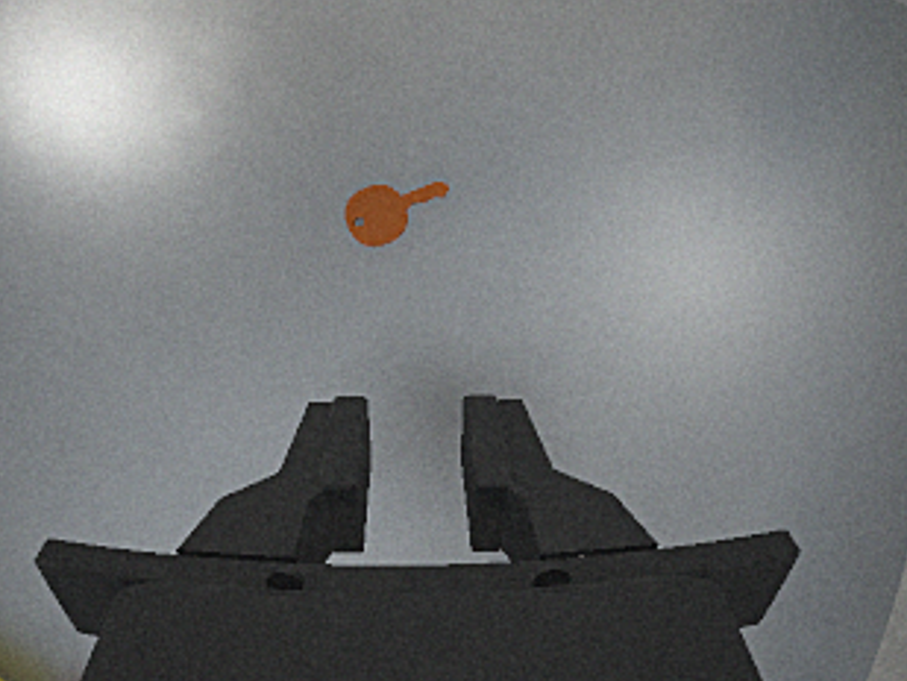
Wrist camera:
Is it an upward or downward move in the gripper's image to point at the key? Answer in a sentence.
To line up on the key, the camera view shows the gripper should go up.

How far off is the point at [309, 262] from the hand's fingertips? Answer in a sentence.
Distance from the claw tips to the point at [309, 262] is estimated at 123 mm.

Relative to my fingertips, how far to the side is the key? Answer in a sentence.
The side offset from the fingertips to the key works out to 11 mm to the left.

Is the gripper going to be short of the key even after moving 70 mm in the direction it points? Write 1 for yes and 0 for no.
1

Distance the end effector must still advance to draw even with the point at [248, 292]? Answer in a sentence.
In the gripper's forward direction, the gap from the tips to the point at [248, 292] measures 113 mm.

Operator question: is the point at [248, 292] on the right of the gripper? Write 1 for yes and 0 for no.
0

